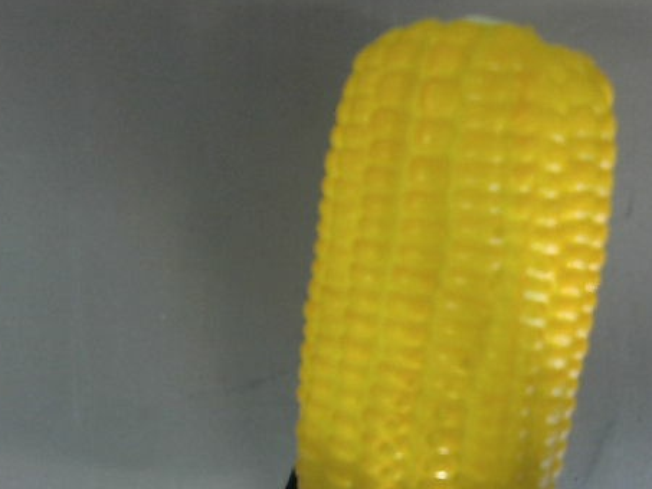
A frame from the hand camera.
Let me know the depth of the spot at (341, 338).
11.2 cm
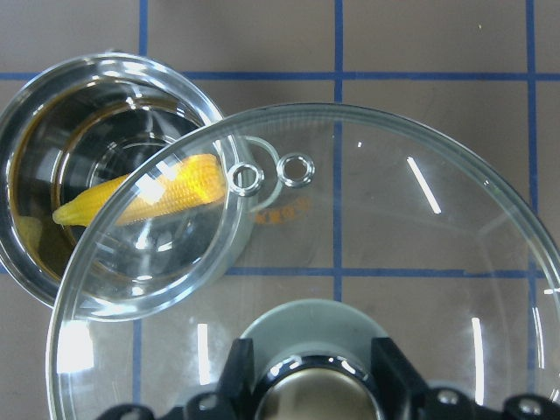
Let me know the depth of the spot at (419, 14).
48.7 cm
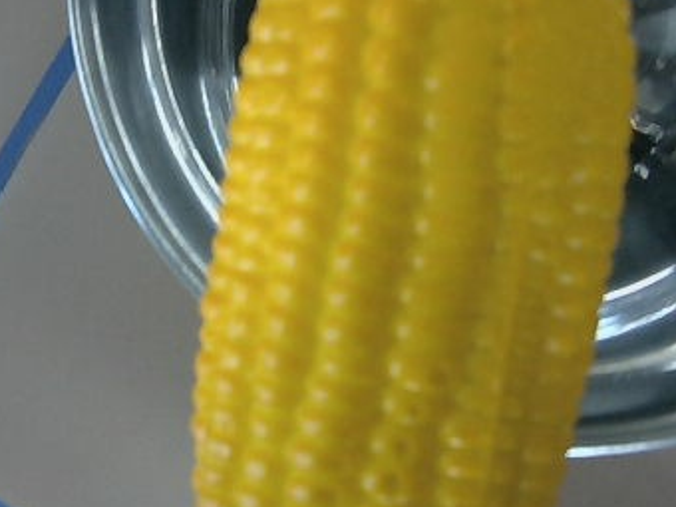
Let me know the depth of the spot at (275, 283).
11.2 cm
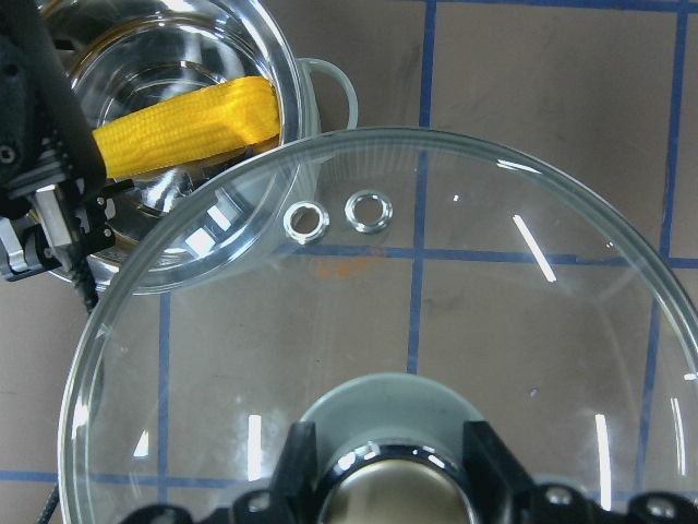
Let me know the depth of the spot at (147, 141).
38.0 cm
